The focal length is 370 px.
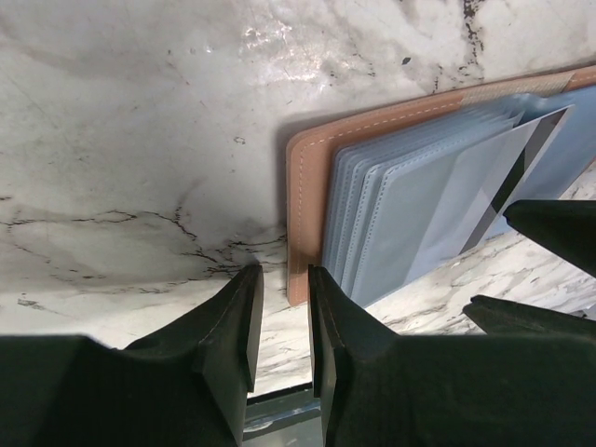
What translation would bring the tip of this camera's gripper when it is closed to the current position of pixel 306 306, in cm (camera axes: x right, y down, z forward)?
(1.0, 2.4, 4.8)

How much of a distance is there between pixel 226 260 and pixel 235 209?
0.090 ft

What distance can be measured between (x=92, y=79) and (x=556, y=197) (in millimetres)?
213

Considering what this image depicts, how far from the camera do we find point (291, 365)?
0.269 m

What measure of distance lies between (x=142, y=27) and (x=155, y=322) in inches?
4.69

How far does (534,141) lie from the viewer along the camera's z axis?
12.9 cm

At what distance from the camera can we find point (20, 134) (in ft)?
0.249

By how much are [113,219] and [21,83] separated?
4.2 cm

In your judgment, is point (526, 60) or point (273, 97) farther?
point (526, 60)

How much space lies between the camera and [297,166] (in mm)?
108

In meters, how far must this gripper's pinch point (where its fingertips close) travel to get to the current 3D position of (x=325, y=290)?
0.038

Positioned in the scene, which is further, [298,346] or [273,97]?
[298,346]

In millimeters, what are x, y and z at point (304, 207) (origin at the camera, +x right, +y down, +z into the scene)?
(1, -7, 124)

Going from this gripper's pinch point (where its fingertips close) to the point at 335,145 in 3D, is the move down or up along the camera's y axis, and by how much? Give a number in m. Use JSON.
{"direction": "up", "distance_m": 0.043}

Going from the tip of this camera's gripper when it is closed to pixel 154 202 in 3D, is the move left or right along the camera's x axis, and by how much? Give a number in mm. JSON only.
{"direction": "left", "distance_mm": 35}

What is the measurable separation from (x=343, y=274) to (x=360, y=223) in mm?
31

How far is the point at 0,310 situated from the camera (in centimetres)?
11.4

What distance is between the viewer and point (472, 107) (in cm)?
12.0

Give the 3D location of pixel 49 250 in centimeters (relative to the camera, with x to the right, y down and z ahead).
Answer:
(-7.1, 0.7, 10.3)

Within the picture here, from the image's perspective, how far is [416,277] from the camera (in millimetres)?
174

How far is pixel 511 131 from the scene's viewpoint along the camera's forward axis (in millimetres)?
116

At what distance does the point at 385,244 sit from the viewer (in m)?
0.132

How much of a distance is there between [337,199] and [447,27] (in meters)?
0.056

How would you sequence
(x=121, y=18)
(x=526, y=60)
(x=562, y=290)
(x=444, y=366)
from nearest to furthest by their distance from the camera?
(x=444, y=366), (x=121, y=18), (x=526, y=60), (x=562, y=290)

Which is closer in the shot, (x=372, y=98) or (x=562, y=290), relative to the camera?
(x=372, y=98)

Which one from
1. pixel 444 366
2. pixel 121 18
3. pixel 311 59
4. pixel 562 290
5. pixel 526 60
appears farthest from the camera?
pixel 562 290

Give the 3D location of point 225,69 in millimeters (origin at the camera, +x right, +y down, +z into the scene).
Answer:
(-17, -36, 81)
